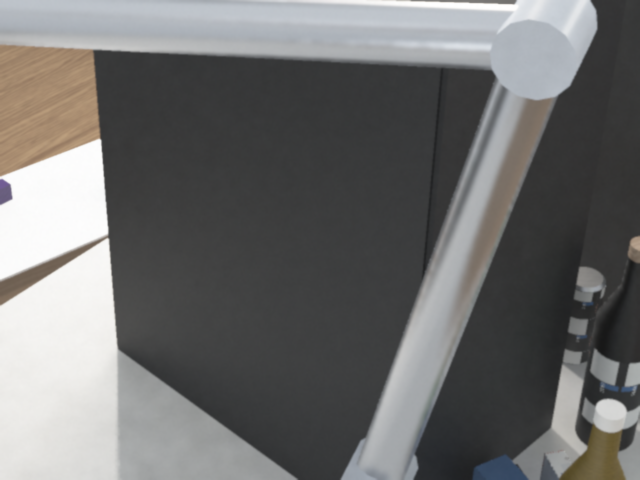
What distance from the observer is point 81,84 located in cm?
431.6

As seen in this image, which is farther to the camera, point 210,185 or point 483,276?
point 210,185

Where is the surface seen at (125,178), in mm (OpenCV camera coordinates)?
(-237, -75, 1659)

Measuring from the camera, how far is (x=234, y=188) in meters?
1.506

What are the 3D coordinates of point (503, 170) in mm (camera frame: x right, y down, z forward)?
(155, -59, 1147)

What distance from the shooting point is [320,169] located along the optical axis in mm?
1386

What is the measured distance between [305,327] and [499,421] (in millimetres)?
279

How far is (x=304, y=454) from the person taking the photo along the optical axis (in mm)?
1638

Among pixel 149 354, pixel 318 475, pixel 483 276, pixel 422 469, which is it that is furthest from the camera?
pixel 149 354

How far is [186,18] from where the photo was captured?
1183mm

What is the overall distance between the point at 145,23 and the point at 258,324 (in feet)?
1.619

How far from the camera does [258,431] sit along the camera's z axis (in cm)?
169.0

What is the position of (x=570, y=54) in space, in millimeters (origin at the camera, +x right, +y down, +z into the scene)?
(194, -143, 1051)

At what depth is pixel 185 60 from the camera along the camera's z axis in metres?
1.470

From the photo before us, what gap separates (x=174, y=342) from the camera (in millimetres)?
1743

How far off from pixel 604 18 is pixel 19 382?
2.971 feet

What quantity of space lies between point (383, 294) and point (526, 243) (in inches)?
7.15

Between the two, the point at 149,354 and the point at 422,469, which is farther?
the point at 149,354

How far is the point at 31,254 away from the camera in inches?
107.53

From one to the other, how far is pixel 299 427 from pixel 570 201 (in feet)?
1.372

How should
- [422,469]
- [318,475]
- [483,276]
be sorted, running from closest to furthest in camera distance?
[483,276], [422,469], [318,475]

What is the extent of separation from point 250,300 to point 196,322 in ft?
0.433
